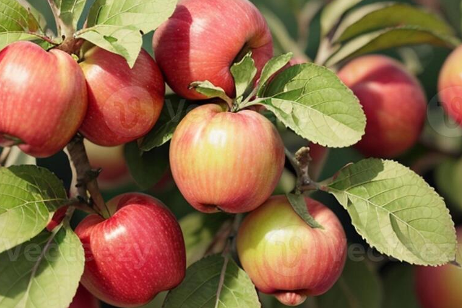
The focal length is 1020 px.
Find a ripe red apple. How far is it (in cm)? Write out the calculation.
Position in the image: (209, 40)
Endpoints: (161, 68), (259, 12)
Span in the image = √((259 - 161)² + (68 - 12)²) = 113 px
Real span ≈ 6.6 cm
Distance from the camera = focal length × real span / span in the image = 1020 × 6.6 / 113 = 59.6 cm
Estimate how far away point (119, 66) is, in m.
0.563
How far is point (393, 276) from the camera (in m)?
0.877
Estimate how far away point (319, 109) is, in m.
0.576
